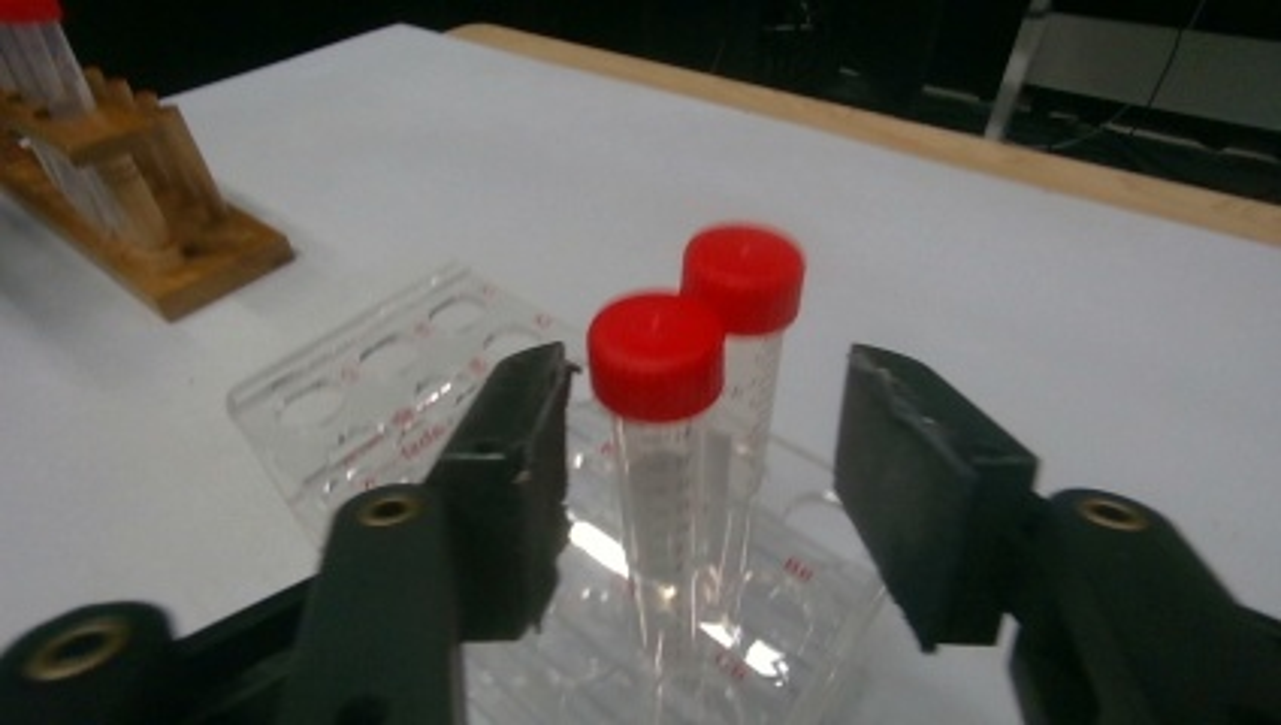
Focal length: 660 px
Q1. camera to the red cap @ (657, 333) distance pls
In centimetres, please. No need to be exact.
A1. 10

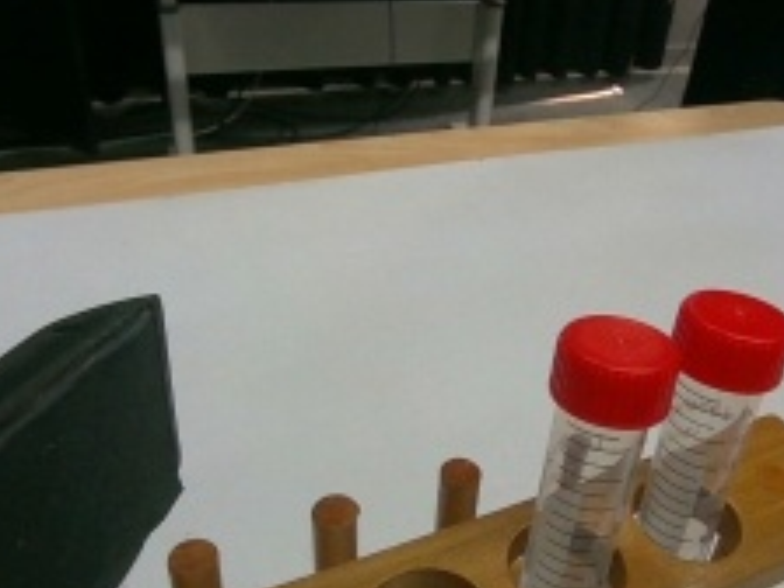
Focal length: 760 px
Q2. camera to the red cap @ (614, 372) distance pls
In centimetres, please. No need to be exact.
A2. 12

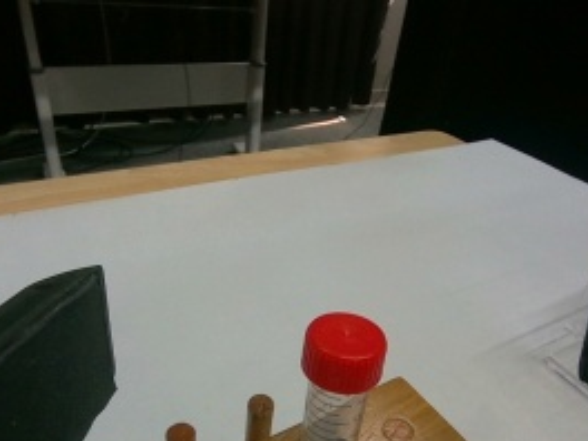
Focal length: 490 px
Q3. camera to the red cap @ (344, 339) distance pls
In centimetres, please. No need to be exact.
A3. 12

